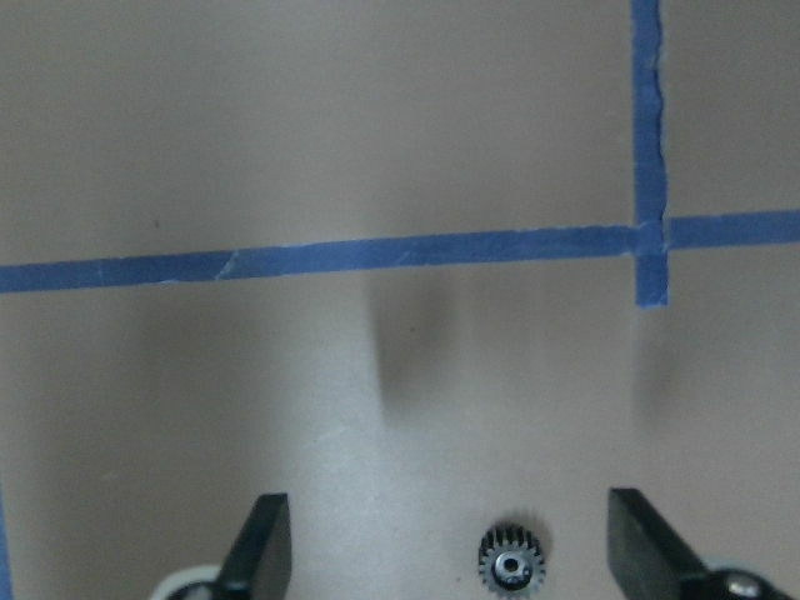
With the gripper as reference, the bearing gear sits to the right.
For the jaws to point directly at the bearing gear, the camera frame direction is down.
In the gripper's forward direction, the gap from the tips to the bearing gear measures 3 cm.
